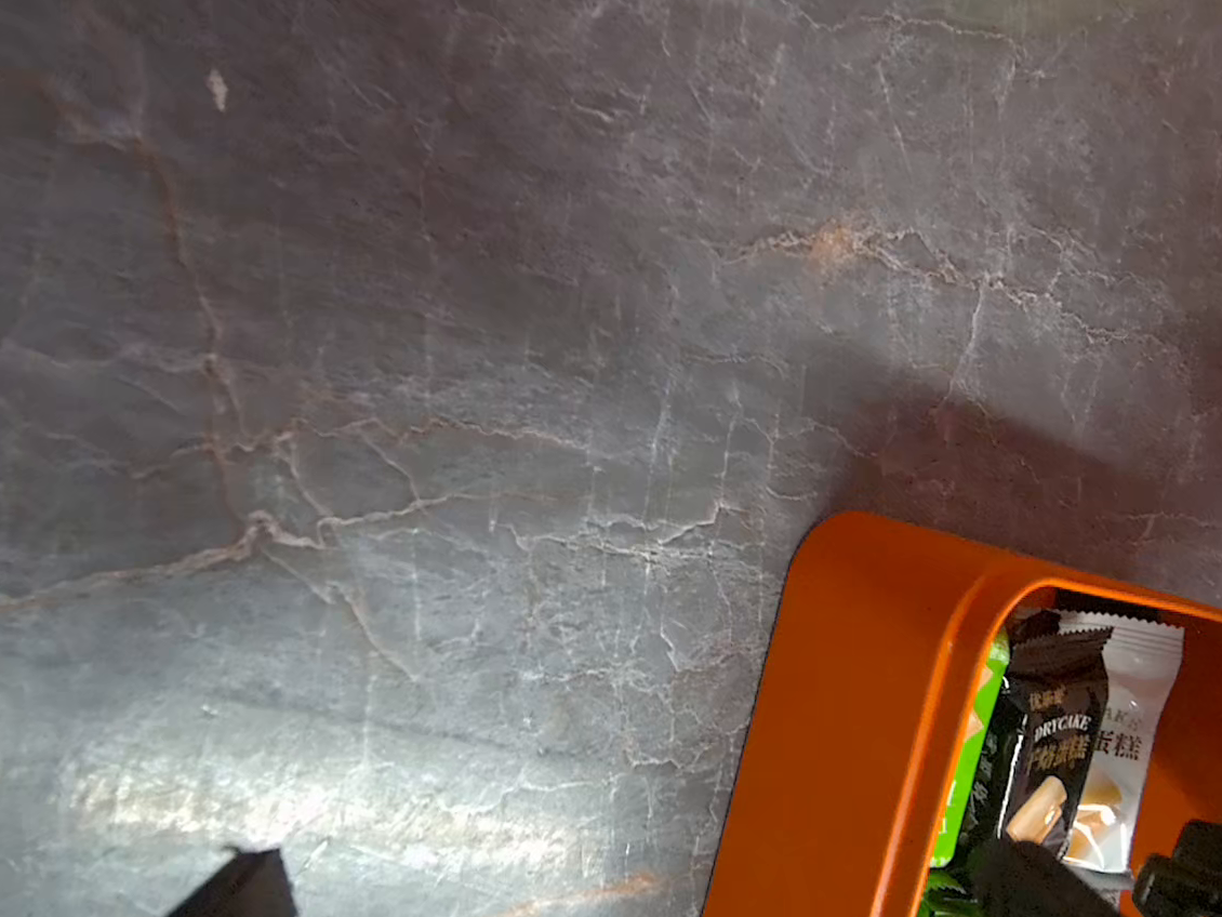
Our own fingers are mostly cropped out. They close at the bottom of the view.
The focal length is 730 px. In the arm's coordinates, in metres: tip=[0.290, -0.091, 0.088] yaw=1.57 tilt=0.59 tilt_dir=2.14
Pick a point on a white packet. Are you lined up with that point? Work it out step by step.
White packet: pixel (1145, 648)
Going straight down, the gripper lands at: (465, 658)
Gap right in the image: about 0.227 m
Gap up in the image: about -0.034 m
Image right, in the arm's axes = (cos(yaw), sin(yaw)) = (cos(1.57), sin(1.57)) = (0.001, 1.000)
Image up, in the arm's axes = (-sin(yaw), cos(yaw)) = (-1.000, 0.001)
Move = gap right * image right + gap up * image up = 0.227 * (0.001, 1.000) + (-0.034) * (-1.000, 0.001) = (0.034, 0.227) m
Goal = tip + move = (0.290, -0.091) + (0.034, 0.227) = (0.324, 0.136) m
Length of the move = sqrt(0.034^2 + 0.227^2) = 0.230 m
Lined up (within 0.02 m)? 0.230 >= 0.02, so no
